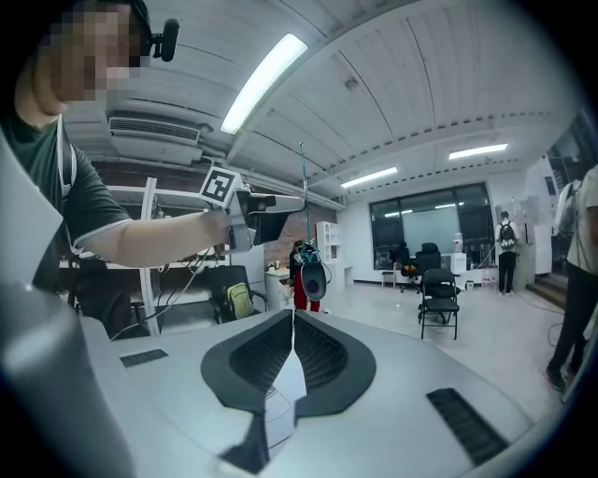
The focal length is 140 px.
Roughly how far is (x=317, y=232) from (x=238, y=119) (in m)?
3.236

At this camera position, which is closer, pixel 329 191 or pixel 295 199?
pixel 295 199

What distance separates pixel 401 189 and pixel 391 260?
7.148 feet

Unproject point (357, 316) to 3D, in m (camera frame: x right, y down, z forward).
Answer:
(1.050, 1.317, 2.134)

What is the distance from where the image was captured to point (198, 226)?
0.796 ft

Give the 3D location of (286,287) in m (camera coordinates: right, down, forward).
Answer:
(-0.166, 0.846, 2.409)

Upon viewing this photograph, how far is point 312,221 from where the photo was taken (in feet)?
13.159

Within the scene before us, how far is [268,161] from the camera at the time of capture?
2.592 meters

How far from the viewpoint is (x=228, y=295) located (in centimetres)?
131.0

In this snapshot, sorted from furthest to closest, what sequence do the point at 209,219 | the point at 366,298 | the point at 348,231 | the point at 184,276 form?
1. the point at 348,231
2. the point at 366,298
3. the point at 184,276
4. the point at 209,219

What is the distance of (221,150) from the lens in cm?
210.8

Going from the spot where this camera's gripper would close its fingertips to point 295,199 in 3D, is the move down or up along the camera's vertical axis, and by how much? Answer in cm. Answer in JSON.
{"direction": "up", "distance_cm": 12.8}

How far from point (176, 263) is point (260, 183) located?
2024 millimetres

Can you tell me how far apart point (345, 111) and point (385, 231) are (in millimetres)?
3624

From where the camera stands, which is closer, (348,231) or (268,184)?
(268,184)

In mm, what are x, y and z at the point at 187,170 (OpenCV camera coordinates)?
(-1778, -1128, 1855)

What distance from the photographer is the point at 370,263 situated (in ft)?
13.537

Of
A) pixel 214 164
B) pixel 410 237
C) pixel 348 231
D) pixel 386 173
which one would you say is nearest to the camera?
pixel 214 164

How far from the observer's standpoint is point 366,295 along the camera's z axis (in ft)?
10.031

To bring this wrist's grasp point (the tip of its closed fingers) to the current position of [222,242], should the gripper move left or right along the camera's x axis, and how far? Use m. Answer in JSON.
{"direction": "left", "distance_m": 0.140}

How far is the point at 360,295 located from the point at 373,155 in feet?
9.968

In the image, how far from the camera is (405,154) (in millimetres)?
2166

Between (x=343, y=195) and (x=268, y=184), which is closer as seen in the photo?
(x=268, y=184)

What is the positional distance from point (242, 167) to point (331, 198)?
10.111ft

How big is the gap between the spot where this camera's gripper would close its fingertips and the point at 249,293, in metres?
1.632

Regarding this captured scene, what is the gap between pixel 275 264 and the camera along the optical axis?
301.1 centimetres

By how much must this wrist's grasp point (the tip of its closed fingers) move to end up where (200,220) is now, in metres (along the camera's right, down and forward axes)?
(-0.179, -0.088, 0.138)
